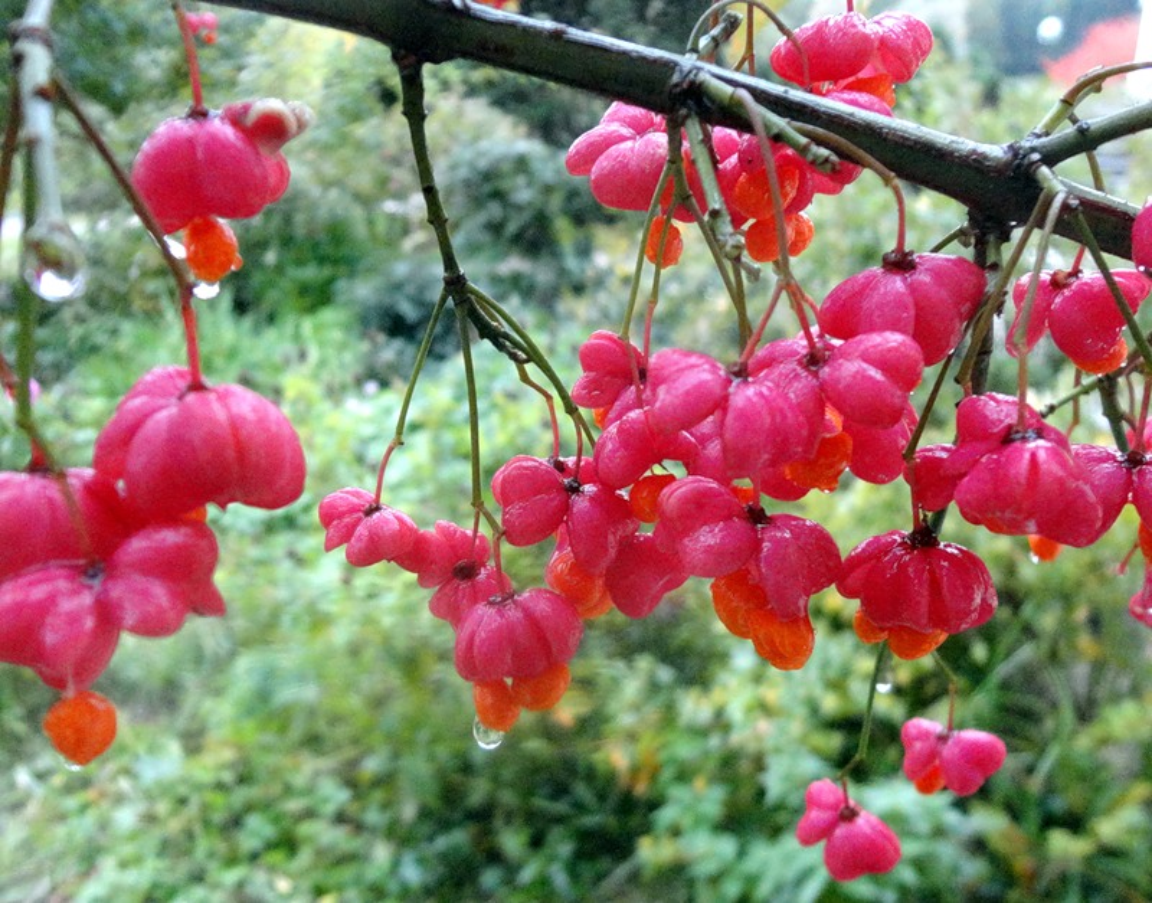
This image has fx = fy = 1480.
Question: Along the viewing direction, how far away is the orange aril located at (578, 585)?
Answer: Around 0.143 meters.

Question: How far away from the viewer does the spot at pixel (755, 396) sit?
Answer: Maybe 0.117 meters.

Question: distance from camera to the thin stem located at (1028, 306)?
Answer: Depth: 0.116 meters.

